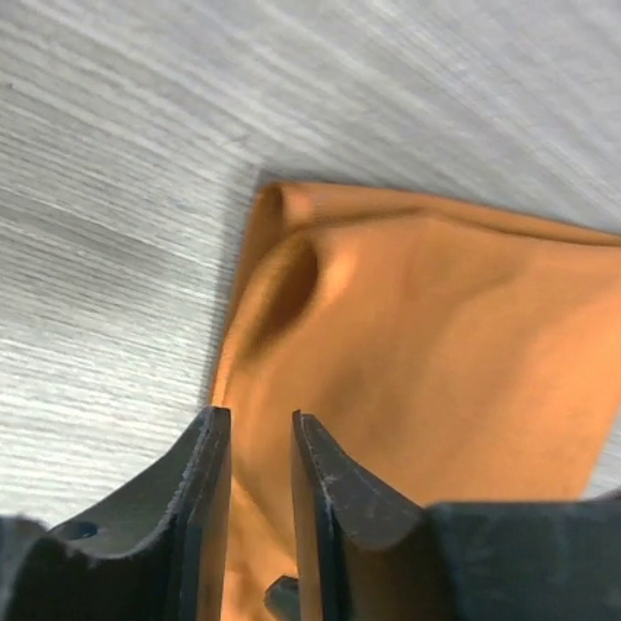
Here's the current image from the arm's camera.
(1) How far to go forward till I'm level with the cloth at pixel (463, 342)? Measure in m. Tell me briefly.
Solution: Around 0.085m forward.
(2) Is the cloth at pixel (463, 342) leftward or rightward of the gripper? Tell me briefly.
Solution: Right.
